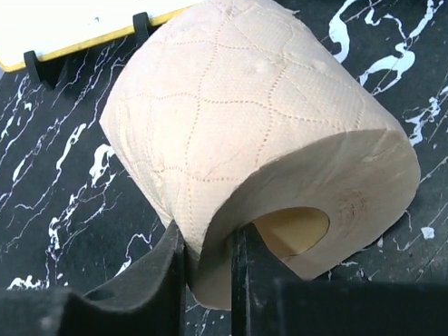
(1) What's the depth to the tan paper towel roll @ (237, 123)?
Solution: about 4.5 inches
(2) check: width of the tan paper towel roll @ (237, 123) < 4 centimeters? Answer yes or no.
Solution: no
